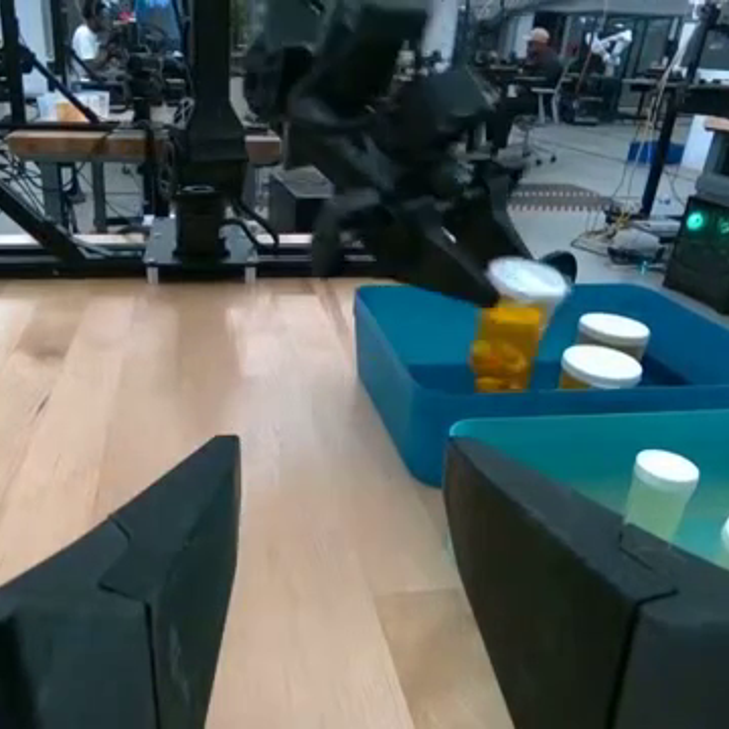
### Would the gripper still be short of the bottle near (x=515, y=322) after advancing 200 mm in the direction it points? (yes/no)
Yes.

### how much do we shift the wrist sideways to center the fingers on the bottle near (x=515, y=322)
(in mm)
134 mm to the right.

